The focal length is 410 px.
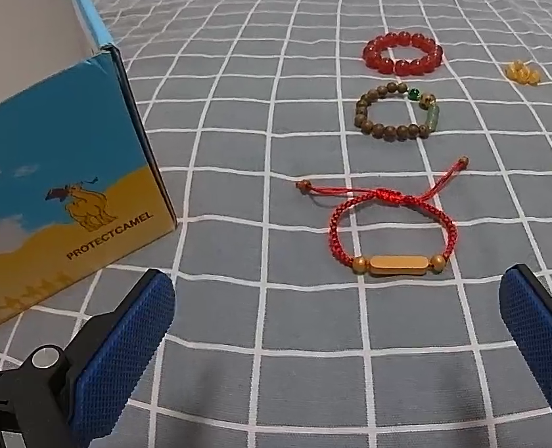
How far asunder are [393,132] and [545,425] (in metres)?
0.197

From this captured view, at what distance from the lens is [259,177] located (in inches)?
9.64

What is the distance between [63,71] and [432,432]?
0.203 metres

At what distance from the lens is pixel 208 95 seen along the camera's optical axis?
0.301 m

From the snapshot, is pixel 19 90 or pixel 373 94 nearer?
pixel 373 94

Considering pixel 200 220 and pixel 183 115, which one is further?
pixel 183 115

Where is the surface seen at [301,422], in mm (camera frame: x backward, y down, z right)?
(-156, 84, 8)

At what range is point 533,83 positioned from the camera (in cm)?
28.2

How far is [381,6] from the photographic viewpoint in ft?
1.353

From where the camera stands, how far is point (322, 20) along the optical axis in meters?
0.391

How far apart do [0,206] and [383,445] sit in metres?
0.191

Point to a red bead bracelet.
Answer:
(403, 53)

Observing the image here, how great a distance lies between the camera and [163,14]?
449 millimetres

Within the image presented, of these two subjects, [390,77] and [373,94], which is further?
[390,77]

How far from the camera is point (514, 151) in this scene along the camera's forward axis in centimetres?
23.1

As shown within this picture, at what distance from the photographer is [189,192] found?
0.243 meters

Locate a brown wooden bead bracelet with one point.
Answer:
(396,112)

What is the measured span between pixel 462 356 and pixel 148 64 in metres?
0.345

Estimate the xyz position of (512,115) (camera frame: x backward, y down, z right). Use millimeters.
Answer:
(-253, -77, 174)
